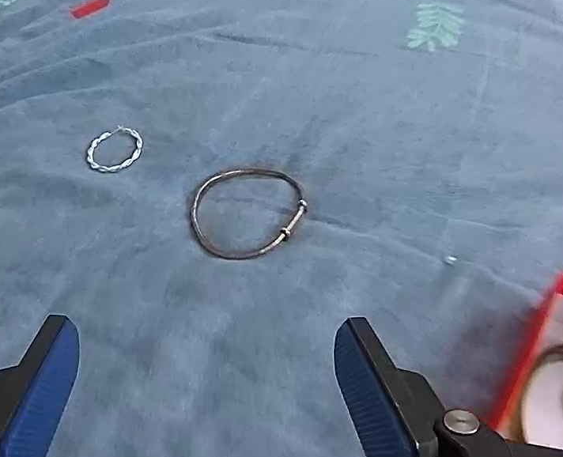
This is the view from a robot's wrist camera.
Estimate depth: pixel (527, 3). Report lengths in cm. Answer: 44.5
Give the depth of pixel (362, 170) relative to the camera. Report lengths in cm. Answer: 30.1
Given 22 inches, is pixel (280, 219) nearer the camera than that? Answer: yes
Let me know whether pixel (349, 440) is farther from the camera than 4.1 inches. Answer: yes
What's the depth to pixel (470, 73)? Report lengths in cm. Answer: 36.4
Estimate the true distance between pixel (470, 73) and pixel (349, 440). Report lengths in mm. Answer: 297
